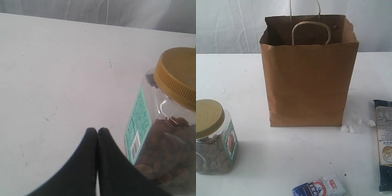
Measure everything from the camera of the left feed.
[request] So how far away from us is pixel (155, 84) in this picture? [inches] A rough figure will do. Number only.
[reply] 8
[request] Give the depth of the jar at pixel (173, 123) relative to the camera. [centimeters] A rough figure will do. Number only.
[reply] 18
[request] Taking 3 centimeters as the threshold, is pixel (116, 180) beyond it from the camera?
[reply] yes
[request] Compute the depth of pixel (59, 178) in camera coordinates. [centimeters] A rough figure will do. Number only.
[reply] 7
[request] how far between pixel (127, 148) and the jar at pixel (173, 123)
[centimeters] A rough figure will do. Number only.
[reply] 13
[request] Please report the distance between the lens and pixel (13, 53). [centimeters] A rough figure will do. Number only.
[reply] 46
